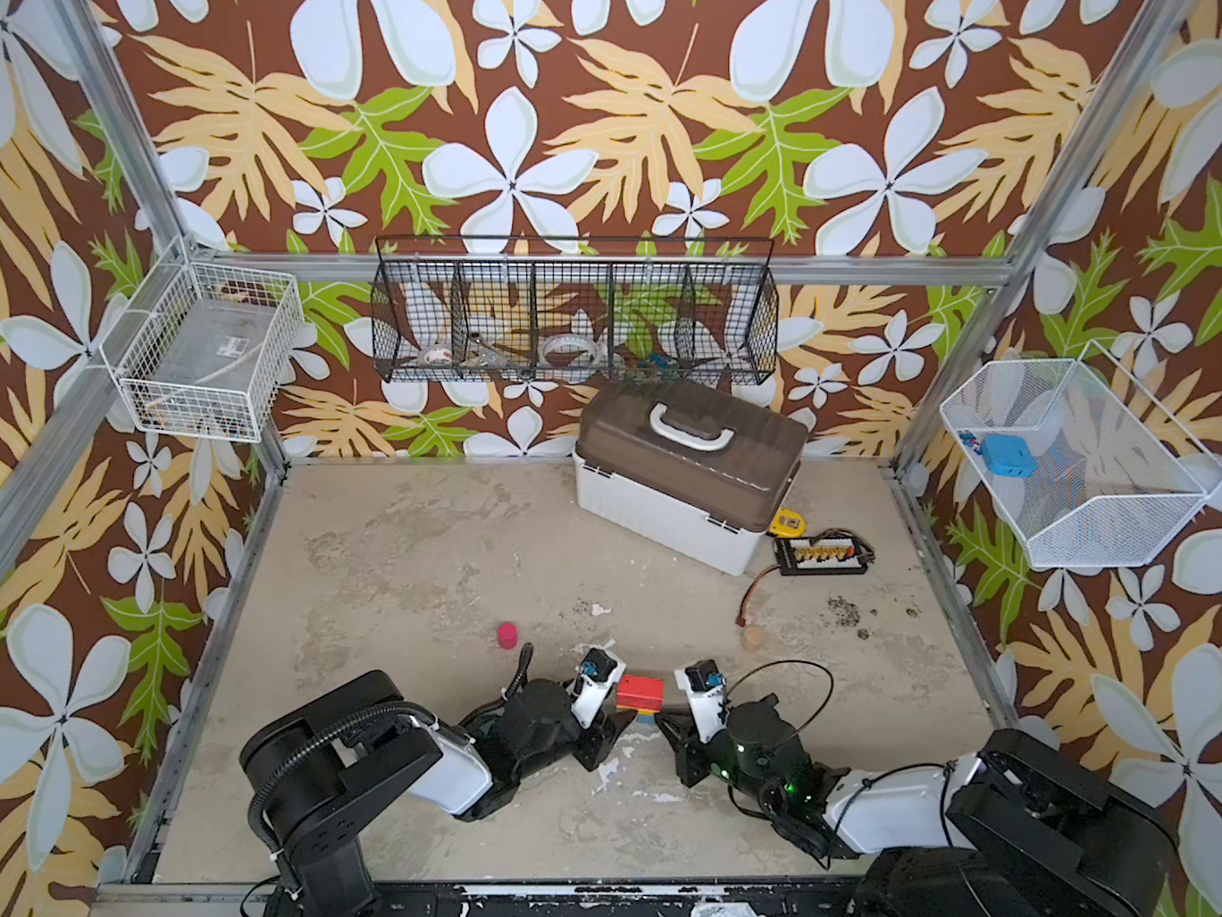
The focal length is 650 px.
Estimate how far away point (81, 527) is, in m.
0.749
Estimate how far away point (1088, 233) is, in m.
0.840
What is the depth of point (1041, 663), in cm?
92.3
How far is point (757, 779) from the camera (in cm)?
70.5
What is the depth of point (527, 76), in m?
0.775
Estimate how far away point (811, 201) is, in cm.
89.1
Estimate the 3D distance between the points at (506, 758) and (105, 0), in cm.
94.4
